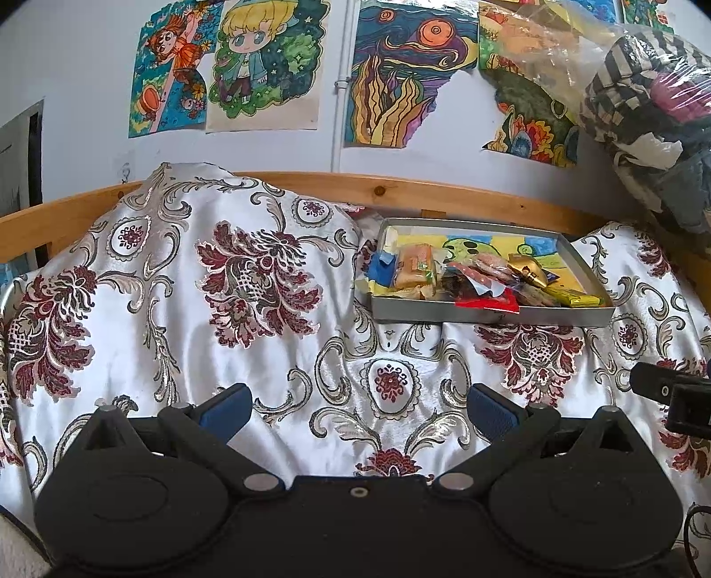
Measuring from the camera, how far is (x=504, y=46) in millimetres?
498

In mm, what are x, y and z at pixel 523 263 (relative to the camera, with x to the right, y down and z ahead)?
(236, -61, 437)

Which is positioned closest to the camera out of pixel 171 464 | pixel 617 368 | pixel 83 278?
pixel 171 464

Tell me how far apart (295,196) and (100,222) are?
30.0 centimetres

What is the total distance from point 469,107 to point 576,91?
0.24 meters

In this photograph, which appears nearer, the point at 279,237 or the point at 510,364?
the point at 510,364

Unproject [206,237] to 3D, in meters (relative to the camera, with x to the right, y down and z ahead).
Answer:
(-0.180, -0.081, 0.357)

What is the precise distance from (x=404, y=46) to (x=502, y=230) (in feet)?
1.43

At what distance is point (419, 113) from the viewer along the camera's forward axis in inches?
23.16

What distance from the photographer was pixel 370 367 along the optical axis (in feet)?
1.16

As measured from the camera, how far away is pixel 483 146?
1.986 ft

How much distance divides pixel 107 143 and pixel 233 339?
0.78 meters

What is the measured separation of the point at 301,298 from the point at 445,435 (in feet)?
0.71

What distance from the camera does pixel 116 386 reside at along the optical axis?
22.8 centimetres

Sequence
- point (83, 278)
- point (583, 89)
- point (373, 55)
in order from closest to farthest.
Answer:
point (83, 278), point (583, 89), point (373, 55)

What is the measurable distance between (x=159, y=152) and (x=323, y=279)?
23.45 inches

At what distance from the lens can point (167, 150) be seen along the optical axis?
0.63 metres

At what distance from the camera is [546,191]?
62.7cm

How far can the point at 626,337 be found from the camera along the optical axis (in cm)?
37.3

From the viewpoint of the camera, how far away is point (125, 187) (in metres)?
0.46

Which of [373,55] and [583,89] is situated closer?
[583,89]

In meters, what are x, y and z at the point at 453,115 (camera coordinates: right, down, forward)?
(0.193, -0.392, 0.585)

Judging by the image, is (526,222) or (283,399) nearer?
(283,399)
